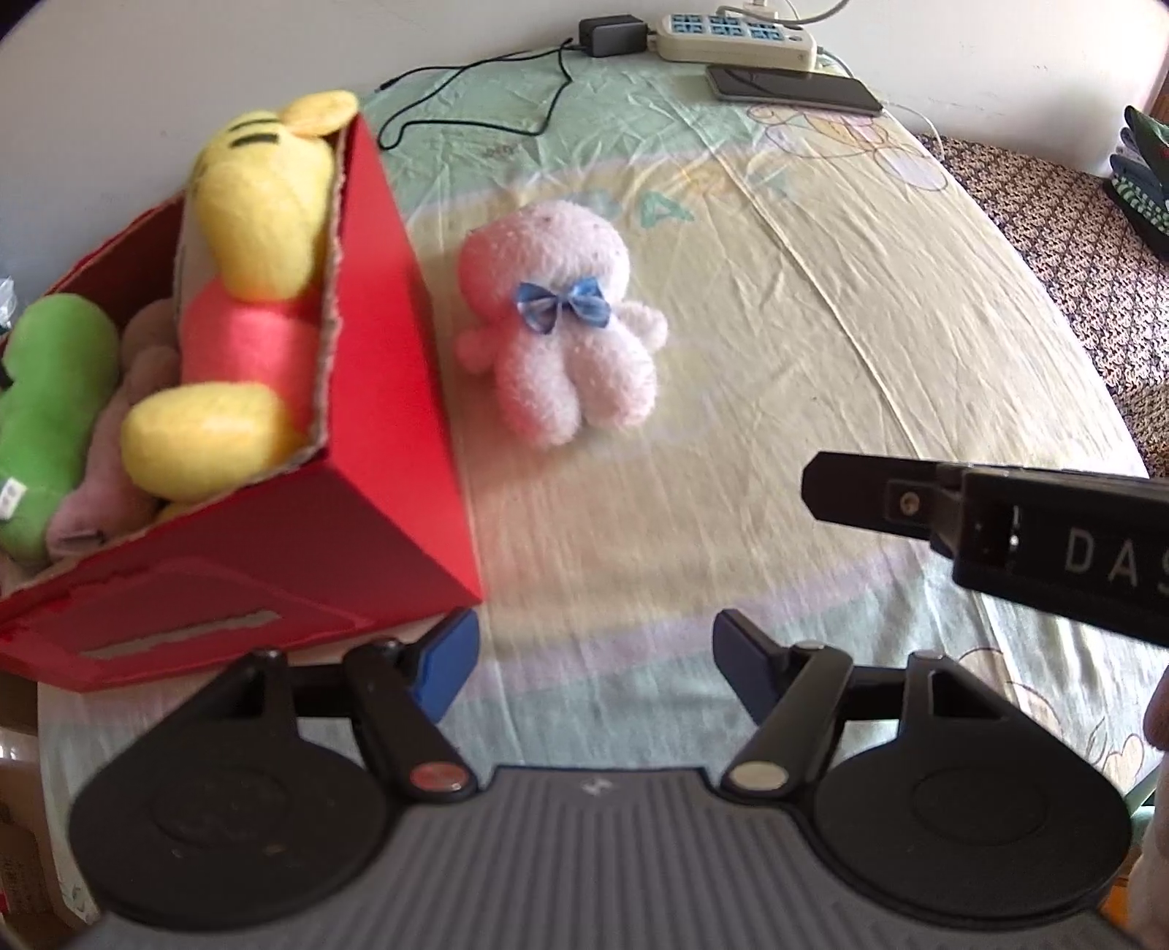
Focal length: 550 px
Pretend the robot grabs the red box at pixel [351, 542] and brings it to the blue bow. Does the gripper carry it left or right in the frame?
Right
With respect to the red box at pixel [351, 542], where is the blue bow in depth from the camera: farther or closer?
Farther
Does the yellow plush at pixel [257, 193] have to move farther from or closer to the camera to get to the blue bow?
Farther
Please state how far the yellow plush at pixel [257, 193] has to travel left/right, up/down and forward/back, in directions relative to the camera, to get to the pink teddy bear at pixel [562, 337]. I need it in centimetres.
Right: 7.8 cm, down: 1.8 cm and forward: 11.6 cm
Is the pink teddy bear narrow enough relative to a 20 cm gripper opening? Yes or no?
Yes
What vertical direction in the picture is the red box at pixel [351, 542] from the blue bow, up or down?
Down
